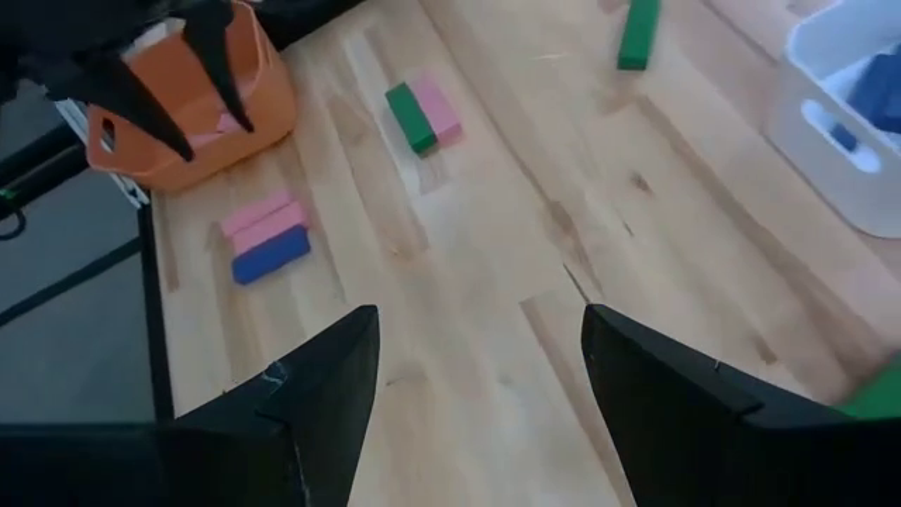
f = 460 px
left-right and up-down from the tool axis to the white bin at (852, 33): 259 millimeters right, then 85 millimeters up
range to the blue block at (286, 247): 422 millimeters
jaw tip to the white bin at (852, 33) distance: 363 millimeters
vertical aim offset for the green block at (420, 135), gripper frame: 6 millimeters up
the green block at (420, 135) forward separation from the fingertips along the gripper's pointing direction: 333 millimeters
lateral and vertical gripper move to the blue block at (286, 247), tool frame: 160 millimeters left, then 90 millimeters down
